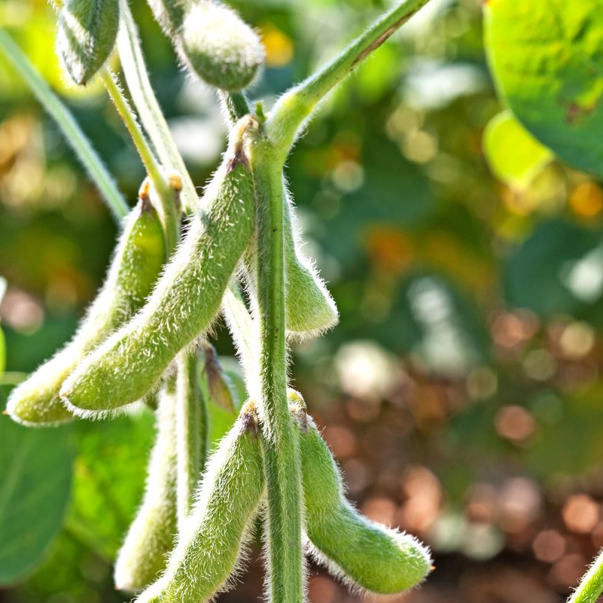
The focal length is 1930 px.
(1) what is distance of the spot at (189, 292) to the camera
Give it in inches. A rough figure will do. Digits only.
Solution: 11
(2) More than 5in between the camera and the soybean pod at (175, 294)?
Solution: yes
(3) So is the green plant stem at (280, 453) further from the camera than 6.2in, would you say?
Solution: yes
(4) What depth does the camera see the spot at (409, 559) at (inches)? A rough figure will do. Digits only.
Solution: 11
(5) Give me the direct distance from the soybean pod at (175, 294) to the green plant stem at (280, 453). Give it in inches. A rough figure will do. Digits only.
Solution: 1
